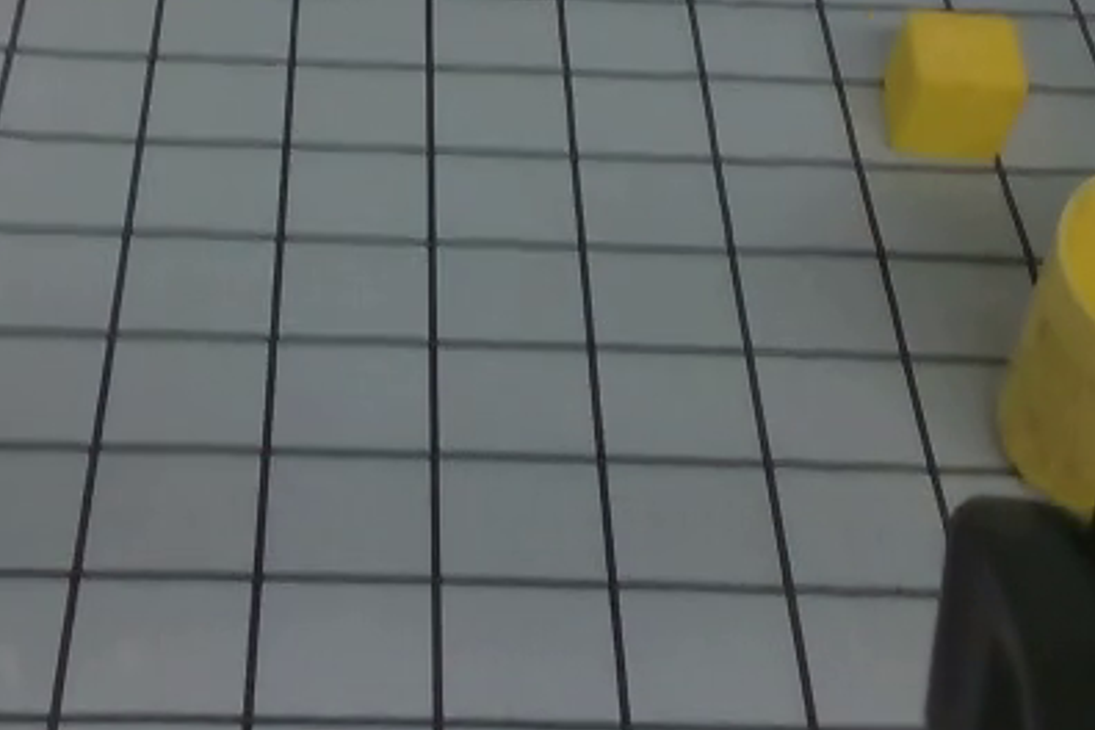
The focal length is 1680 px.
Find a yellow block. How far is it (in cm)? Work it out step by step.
Location: (958, 76)
Edge pixels: (952, 157), (960, 13)
Size in the image = √((960 − 952)² + (157 − 13)²) = 144 px
Actual size ≈ 5.1 cm
Depth = focal length × actual size ÷ size in the image = 1680 × 5.1 ÷ 144 = 59.5 cm
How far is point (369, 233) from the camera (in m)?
0.562
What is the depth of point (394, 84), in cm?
61.1
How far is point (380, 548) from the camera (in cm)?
48.2
